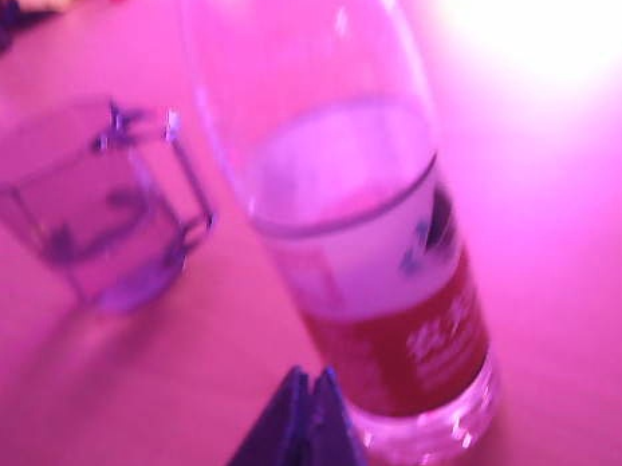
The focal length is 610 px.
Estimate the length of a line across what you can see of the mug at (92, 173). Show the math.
Real span: about 12.0 cm
Endpoints: (33, 116), (184, 262)
Span in pixels = sqrt((184 - 33)^2 + (262 - 116)^2) = 210 px
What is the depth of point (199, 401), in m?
0.292
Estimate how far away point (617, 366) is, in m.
0.247
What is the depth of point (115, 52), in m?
0.728
